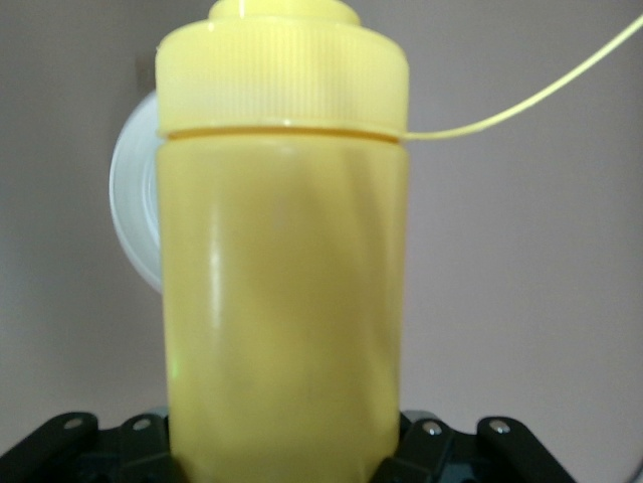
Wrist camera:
**Question:** How far away from the viewer does the point at <496, 130> sit (centimeters)?
**Answer:** 33.6 centimetres.

**Question:** How far are the point at <146, 16> and the point at <298, 104> from each other (centimeters)?
**Answer:** 31.7 centimetres.

**Question:** Please give distance of the point at <19, 421> from the point at <483, 339>. Use centimeters.
**Answer:** 46.2 centimetres.

**Question:** Camera distance of the point at <536, 332> (centimeters)?
**Answer:** 37.5 centimetres.

